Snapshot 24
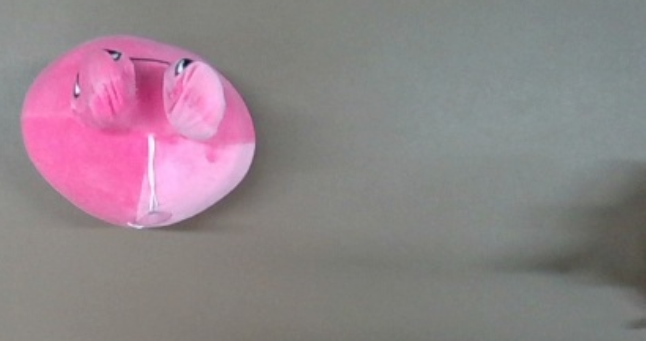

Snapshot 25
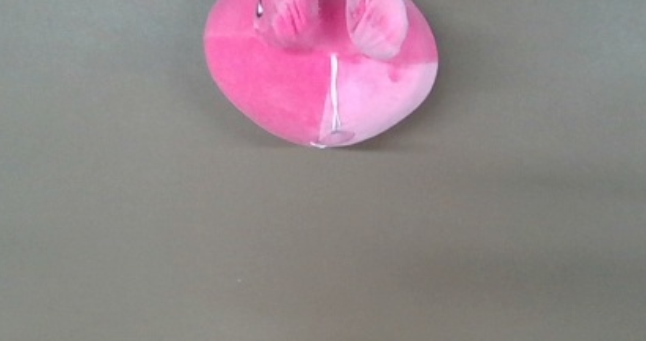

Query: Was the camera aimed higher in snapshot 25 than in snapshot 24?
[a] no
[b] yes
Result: [a] no
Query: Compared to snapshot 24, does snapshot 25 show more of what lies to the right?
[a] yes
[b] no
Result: [b] no
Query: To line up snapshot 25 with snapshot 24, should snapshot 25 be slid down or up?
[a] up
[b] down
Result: [b] down
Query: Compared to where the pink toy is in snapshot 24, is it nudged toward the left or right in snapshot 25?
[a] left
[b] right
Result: [b] right
